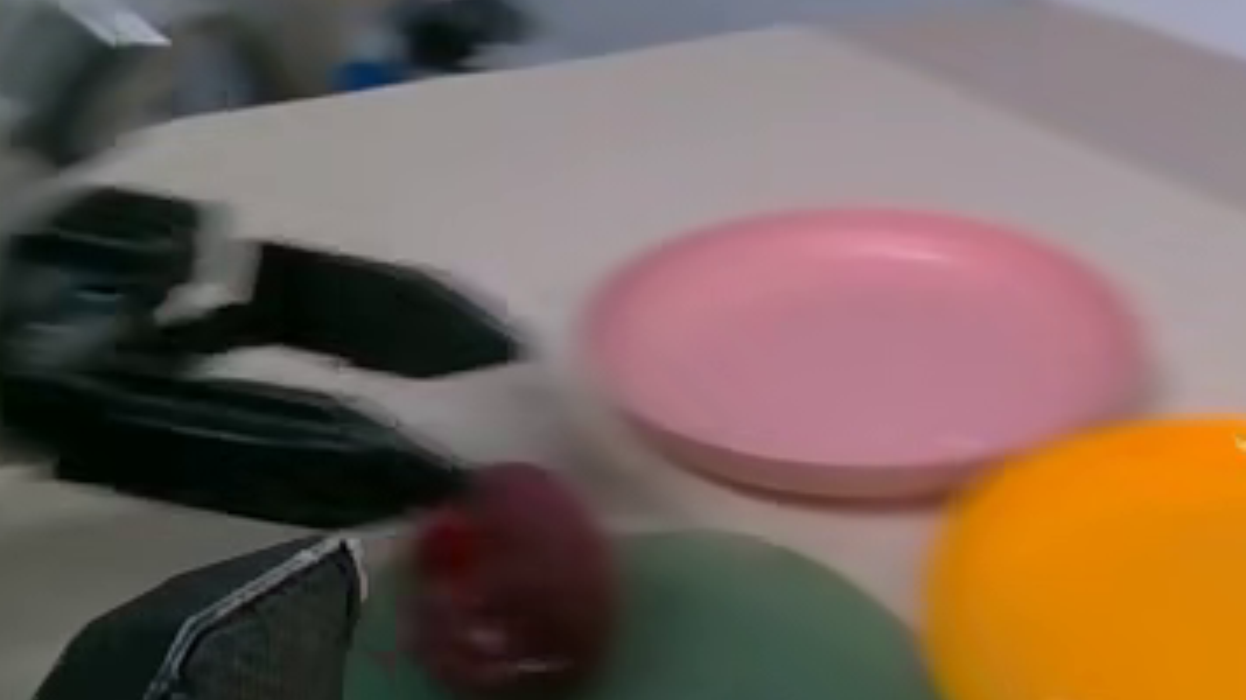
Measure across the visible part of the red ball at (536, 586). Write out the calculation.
Actual size ≈ 4.8 cm
Opposite edges: (411, 586), (614, 586)
Apparent size = 614 - 411 = 203 px
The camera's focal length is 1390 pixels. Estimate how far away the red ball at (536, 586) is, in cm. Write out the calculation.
Depth = focal length * actual size / apparent size = 1390 * 4.8 / 203 = 32.9 cm
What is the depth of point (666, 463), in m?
0.440
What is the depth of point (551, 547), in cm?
32.4
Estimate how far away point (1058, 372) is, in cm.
47.5
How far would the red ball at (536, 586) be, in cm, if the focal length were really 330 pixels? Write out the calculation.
Depth = focal length * actual size / apparent size = 330 * 4.8 / 203 = 7.8 cm
